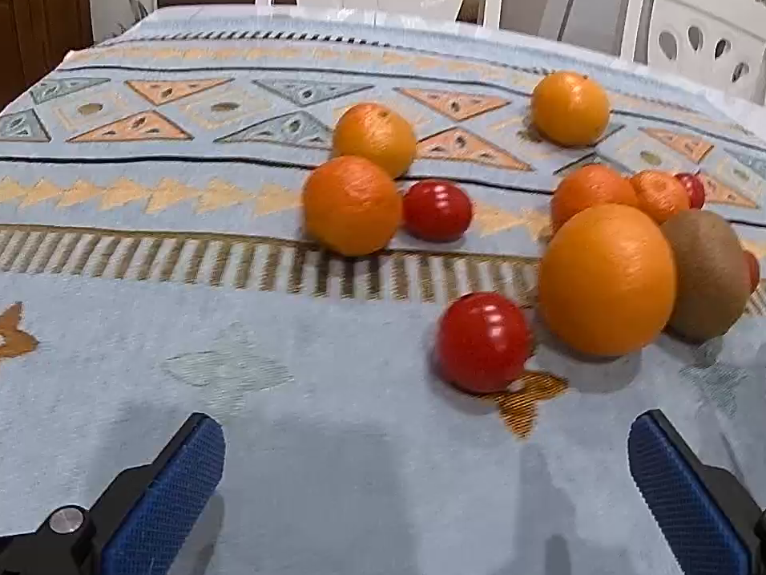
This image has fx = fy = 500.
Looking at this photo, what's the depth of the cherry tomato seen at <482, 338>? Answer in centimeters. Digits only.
15.7
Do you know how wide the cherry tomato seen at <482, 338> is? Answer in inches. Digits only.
1.2
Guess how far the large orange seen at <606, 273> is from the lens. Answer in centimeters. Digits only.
16.2
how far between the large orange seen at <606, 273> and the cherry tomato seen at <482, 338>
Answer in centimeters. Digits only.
4.9
